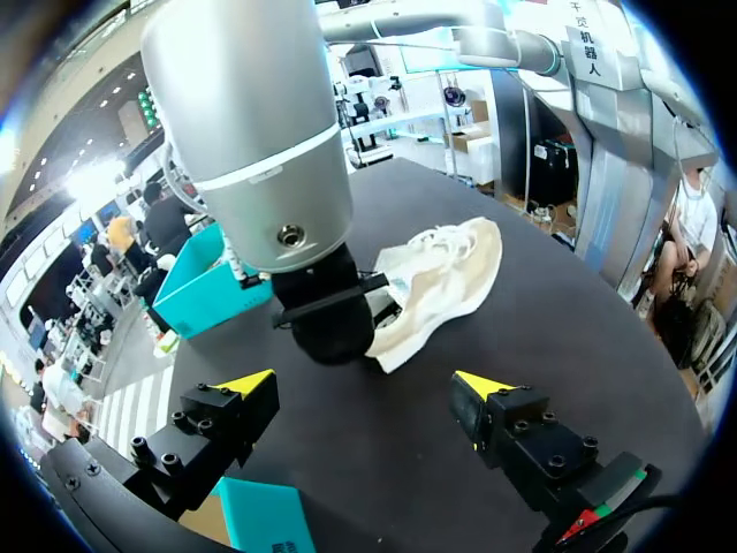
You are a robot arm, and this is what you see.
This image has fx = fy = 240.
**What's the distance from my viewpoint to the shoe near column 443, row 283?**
It's 11.8 inches away.

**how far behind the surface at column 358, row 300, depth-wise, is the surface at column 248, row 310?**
I'd say 13.0 inches.

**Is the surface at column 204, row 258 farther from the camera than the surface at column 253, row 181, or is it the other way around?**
The surface at column 204, row 258 is deeper.

